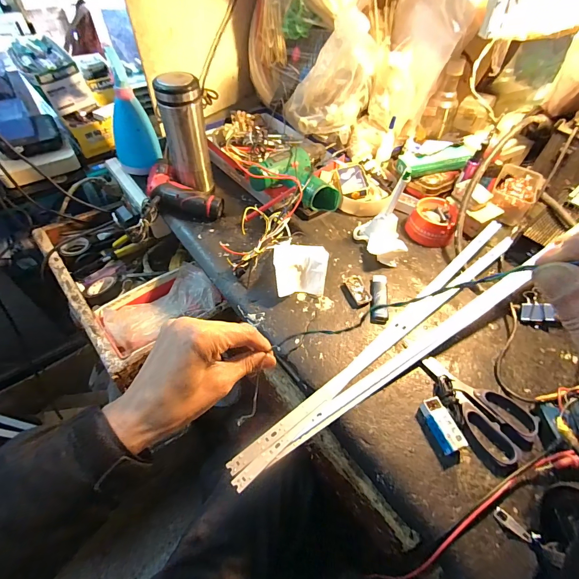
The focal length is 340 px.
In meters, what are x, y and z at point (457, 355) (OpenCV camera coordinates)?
(0.238, 0.094, 0.484)

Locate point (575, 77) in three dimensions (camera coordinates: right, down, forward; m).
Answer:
(0.475, -0.352, 0.567)

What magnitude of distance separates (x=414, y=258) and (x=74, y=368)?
0.98m

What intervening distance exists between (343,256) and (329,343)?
0.17 meters

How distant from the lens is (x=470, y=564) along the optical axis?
340mm

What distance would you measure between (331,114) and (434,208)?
0.27 metres

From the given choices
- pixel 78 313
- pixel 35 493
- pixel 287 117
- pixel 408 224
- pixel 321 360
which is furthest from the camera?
pixel 287 117

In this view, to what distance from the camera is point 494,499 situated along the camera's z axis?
36.5 cm

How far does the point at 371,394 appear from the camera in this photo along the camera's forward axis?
0.44 m

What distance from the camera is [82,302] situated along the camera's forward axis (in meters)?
0.59

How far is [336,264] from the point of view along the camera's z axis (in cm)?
57.2

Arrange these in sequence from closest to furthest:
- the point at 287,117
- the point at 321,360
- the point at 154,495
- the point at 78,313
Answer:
the point at 321,360
the point at 78,313
the point at 287,117
the point at 154,495

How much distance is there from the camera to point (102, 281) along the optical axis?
2.143 feet

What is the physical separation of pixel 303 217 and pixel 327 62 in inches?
12.29

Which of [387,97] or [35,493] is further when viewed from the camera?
[387,97]

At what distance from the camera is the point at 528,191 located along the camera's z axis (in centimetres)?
63.1

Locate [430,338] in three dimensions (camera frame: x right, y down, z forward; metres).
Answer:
(0.199, 0.069, 0.482)

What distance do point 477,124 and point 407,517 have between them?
706mm

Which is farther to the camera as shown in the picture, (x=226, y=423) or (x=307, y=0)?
(x=226, y=423)

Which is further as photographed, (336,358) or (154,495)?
(154,495)

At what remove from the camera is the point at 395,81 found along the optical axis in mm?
642

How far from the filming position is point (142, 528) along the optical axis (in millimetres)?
995

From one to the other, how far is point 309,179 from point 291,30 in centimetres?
36.6
